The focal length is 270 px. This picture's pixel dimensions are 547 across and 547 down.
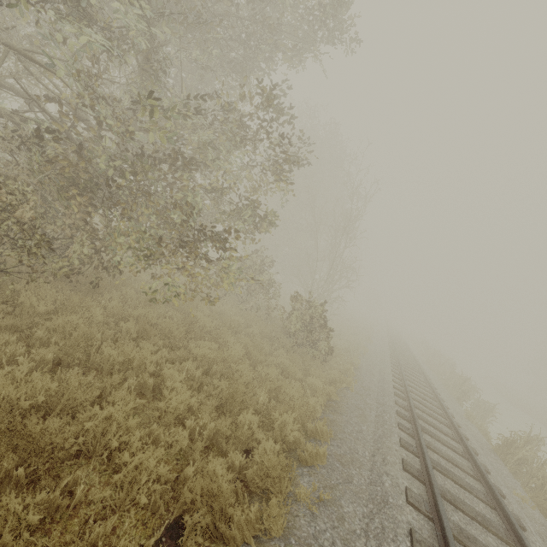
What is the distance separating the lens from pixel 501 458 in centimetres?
972

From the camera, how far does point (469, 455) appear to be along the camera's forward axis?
24.8 feet

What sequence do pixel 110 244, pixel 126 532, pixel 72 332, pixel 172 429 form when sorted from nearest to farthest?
pixel 126 532, pixel 172 429, pixel 72 332, pixel 110 244

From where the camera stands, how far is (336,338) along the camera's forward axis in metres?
15.6

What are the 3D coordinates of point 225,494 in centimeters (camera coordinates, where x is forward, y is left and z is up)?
(330, 58, -267)

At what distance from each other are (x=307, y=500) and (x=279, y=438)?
4.22ft

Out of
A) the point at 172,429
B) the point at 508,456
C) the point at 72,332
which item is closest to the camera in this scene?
the point at 172,429

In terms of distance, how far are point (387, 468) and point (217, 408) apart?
353 cm

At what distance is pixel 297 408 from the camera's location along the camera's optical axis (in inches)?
240

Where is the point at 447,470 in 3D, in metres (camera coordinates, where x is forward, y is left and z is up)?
(6.19, -3.93, -4.46)

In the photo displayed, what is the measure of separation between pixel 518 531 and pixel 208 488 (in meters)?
5.71

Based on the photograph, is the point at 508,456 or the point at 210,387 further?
the point at 508,456

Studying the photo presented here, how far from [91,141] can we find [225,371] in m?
6.07

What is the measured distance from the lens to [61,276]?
23.5 ft

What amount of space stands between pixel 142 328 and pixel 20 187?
3.73m

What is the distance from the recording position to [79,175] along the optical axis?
250 inches

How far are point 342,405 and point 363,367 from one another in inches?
212

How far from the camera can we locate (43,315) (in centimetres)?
550

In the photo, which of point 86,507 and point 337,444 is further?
point 337,444

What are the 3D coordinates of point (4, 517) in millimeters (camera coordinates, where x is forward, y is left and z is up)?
(2605, 2561, -2325)

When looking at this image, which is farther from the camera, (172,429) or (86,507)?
(172,429)
